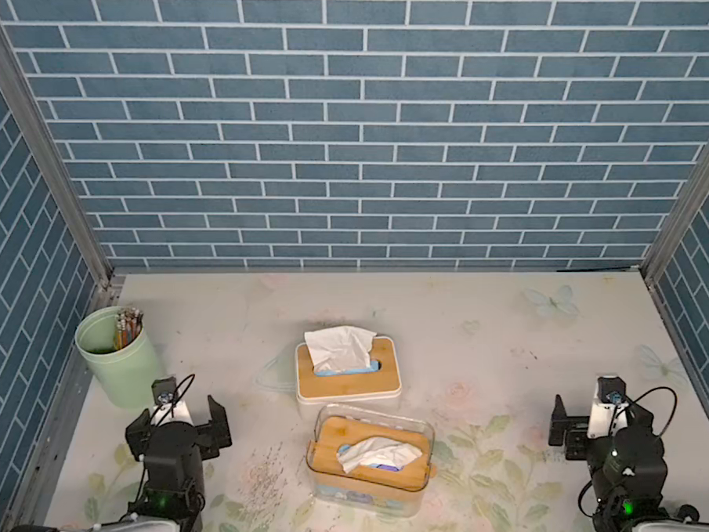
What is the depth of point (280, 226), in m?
1.18
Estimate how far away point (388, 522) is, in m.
0.89
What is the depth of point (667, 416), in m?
1.03
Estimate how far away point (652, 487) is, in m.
0.69
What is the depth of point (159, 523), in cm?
63.7
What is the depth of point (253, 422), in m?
1.01
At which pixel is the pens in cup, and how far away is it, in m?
(127, 324), 0.906 m
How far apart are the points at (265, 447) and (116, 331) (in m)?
0.31
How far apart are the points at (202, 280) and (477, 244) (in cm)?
58.7
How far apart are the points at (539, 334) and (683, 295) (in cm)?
31.4
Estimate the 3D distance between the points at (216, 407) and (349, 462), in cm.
21.2
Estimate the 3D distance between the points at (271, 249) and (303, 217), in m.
0.12
